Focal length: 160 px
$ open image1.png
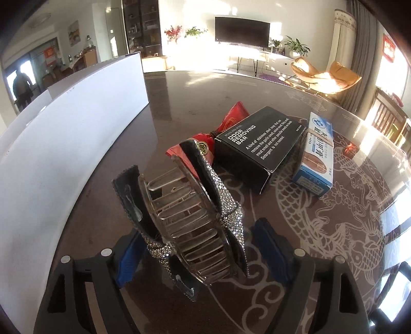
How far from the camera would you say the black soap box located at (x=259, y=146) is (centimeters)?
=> 13.0 centimetres
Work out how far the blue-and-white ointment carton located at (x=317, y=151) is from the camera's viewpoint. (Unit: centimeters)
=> 13.9 centimetres
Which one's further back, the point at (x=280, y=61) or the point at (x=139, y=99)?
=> the point at (x=280, y=61)
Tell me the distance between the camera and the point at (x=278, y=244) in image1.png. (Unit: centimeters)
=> 7.6 centimetres
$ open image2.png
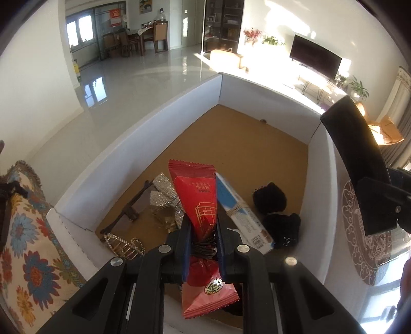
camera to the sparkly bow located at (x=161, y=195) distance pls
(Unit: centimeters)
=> 22.3 centimetres
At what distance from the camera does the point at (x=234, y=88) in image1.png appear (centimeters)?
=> 30.8 centimetres
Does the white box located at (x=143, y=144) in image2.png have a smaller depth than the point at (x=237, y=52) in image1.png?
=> yes
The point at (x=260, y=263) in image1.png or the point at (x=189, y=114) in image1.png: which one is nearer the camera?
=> the point at (x=260, y=263) in image1.png
